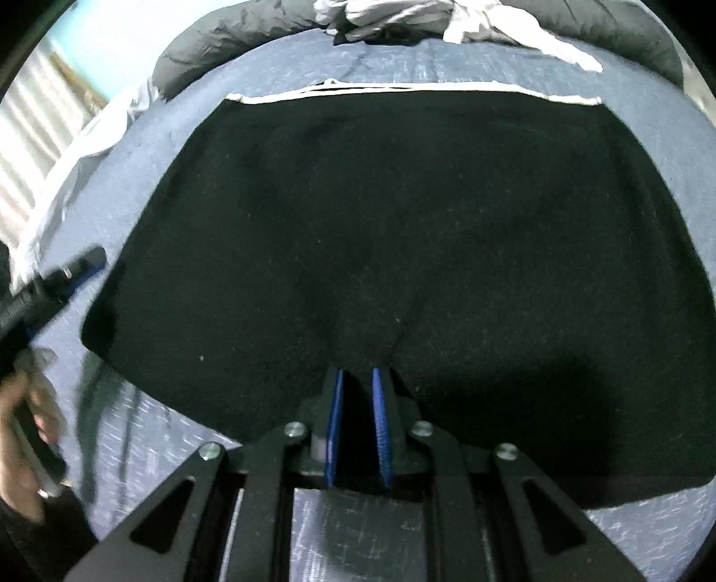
please estimate depth for the spot at (476, 133)
[cm]

The spot at (476, 133) appears at a camera distance of 16.0 cm.

Let me know the depth of the spot at (297, 221). [cm]

From the lens, the spot at (297, 221) is about 16.4 cm away.

What's the distance to the spot at (235, 393) from the camera position (cm)?

The z-distance from the camera to the spot at (235, 393) is 13.5 cm.

Depth reading at the spot at (253, 342) (cm)?

Looking through the camera, the spot at (253, 342) is about 14.2 cm away.

What depth would a depth sensor at the camera report for the spot at (516, 395) (cm)?

From the viewpoint of this photo, the spot at (516, 395) is 10.6 cm away.

distance from camera to the spot at (394, 125) (cm)?

The spot at (394, 125) sits 17.7 cm from the camera.

